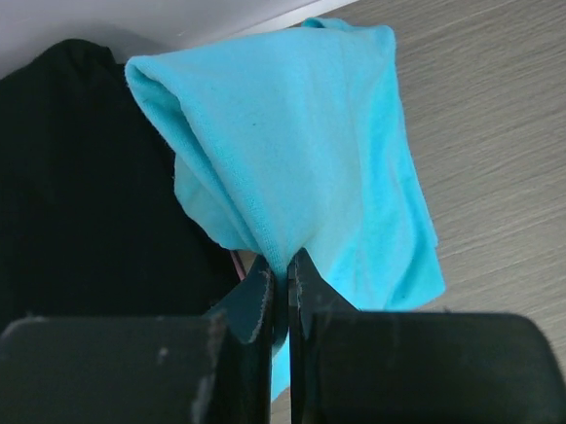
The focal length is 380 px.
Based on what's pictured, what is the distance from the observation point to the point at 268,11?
0.29 m

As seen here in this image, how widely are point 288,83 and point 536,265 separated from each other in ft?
0.86

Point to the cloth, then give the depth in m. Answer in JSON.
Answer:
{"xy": [303, 157], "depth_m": 0.149}

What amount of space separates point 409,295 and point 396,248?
0.04m

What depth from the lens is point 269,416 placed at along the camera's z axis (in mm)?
70

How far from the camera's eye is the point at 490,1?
0.953 feet

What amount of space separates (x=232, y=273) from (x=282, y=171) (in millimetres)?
119

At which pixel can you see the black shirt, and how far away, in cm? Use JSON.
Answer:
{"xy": [70, 205], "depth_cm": 22.9}

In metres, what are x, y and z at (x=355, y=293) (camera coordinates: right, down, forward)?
(0.040, 0.045, 0.209)

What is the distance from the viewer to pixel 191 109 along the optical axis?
4.83 inches

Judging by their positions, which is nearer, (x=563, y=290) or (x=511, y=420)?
(x=511, y=420)

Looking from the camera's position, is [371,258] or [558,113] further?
[558,113]

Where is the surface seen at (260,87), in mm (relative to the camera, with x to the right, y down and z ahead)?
(-9, -48, 147)

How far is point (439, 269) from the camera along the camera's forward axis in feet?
0.94

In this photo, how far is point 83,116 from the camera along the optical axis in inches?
9.26

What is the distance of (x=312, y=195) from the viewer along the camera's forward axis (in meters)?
0.15

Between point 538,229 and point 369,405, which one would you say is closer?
point 369,405

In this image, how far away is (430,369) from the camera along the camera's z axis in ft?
0.10

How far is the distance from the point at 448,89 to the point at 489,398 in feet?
1.02
